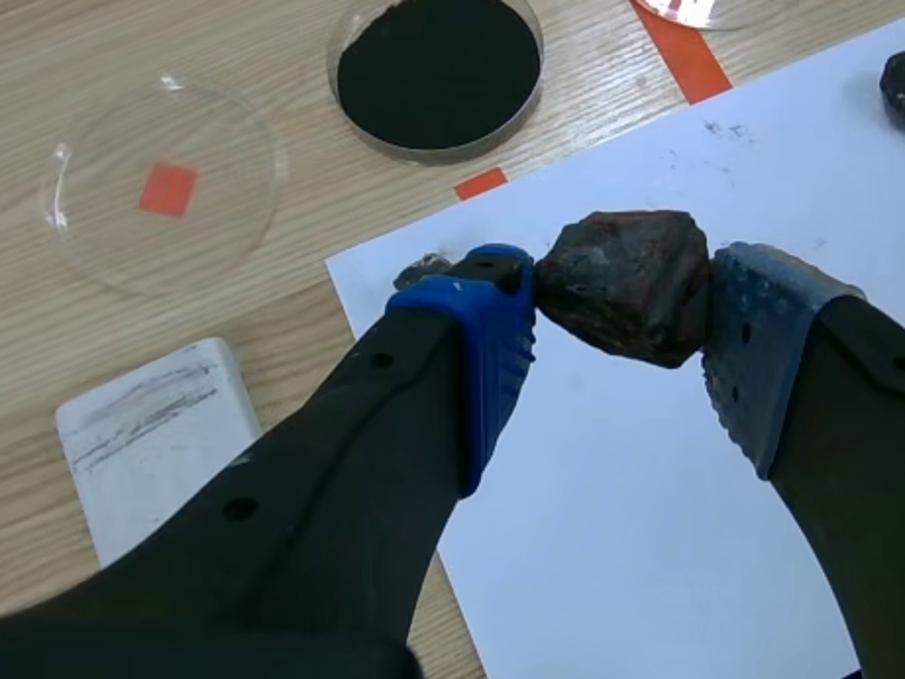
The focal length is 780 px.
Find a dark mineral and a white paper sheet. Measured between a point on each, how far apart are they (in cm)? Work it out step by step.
Dark mineral: pixel (623, 275), depth ≈ 13.2 cm
White paper sheet: pixel (640, 587), depth ≈ 25.8 cm
Gap in the image plane ≈ 10.4 cm
Depth gap = 25.8 − 13.2 = 12.6 cm
Total distance = √(gap in the image plane² + depth gap²) = √(10.4² + 12.6²) = 16.3 cm
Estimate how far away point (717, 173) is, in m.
0.306
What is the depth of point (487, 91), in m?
0.312
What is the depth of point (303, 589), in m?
0.074
